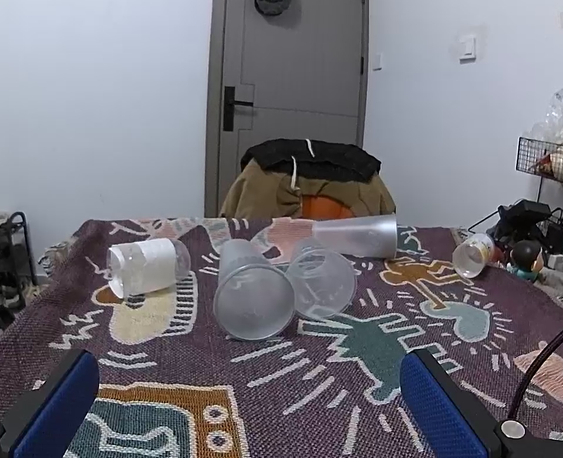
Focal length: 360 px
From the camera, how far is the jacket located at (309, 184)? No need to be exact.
Its depth is about 1267 mm.
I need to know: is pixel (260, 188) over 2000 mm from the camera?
No
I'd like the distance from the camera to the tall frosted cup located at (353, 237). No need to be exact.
620 mm or so.
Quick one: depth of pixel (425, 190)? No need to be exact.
Looks like 1466 mm.
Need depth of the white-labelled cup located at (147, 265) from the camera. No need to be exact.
About 421 mm.
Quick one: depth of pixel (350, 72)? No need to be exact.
1852 mm, roughly.
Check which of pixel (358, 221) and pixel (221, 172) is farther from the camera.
My answer is pixel (221, 172).
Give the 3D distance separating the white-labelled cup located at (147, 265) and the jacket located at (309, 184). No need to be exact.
Just about 909 mm.
